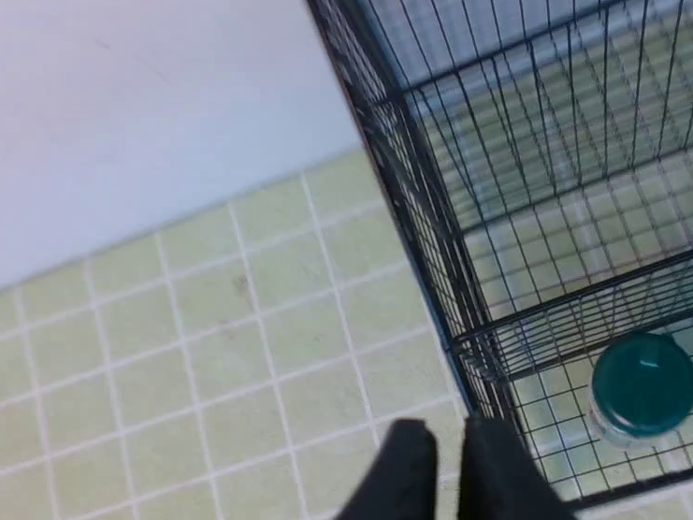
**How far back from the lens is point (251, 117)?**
43.0cm

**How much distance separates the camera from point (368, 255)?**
47.7cm

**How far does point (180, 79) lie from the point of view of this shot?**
38.4cm

